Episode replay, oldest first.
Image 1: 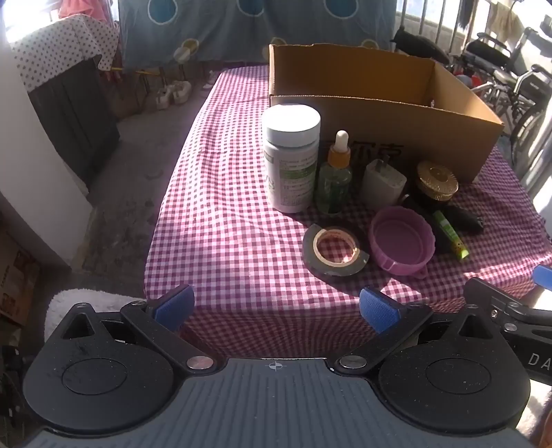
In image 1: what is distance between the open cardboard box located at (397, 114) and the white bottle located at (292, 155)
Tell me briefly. Somewhere around 12.1 cm.
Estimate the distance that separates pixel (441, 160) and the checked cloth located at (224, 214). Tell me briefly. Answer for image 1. roughly 26.6 cm
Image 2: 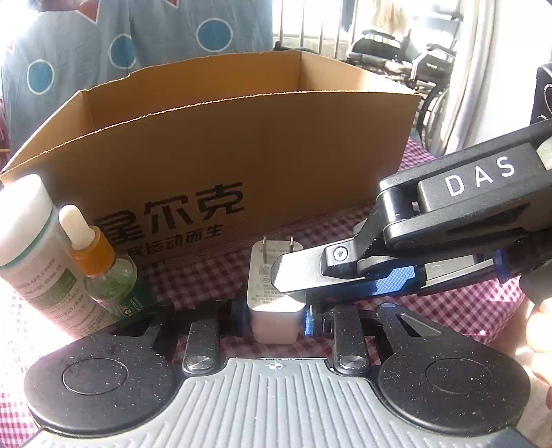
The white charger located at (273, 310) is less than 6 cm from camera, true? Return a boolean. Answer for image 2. False
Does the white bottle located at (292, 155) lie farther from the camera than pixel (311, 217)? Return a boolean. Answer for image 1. False
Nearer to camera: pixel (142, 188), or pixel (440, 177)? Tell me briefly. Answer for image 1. Pretty sure it's pixel (440, 177).
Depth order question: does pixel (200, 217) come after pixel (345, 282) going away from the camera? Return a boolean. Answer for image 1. True
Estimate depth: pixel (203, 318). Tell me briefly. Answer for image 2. It's 8.7 cm away.
